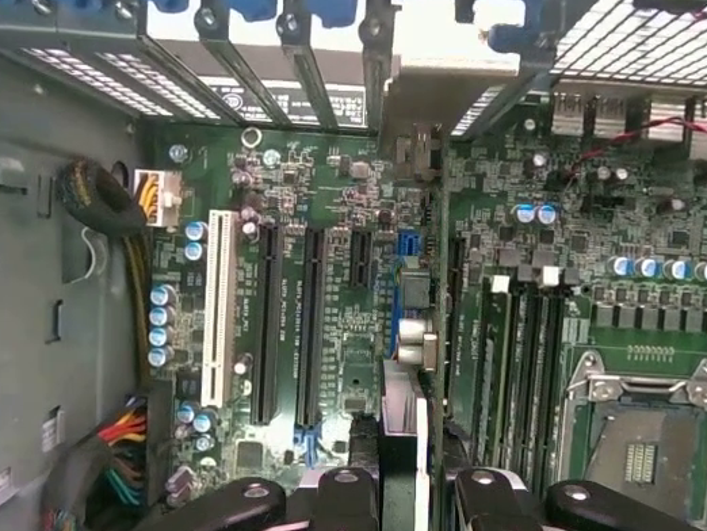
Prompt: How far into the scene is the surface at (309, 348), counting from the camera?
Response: 24 cm

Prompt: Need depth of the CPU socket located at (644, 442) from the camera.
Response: 24 cm

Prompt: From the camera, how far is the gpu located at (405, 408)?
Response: 14 cm

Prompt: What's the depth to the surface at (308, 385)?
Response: 24 cm

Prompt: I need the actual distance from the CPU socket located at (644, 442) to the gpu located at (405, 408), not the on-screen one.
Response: 17 cm

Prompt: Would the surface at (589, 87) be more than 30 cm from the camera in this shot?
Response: no

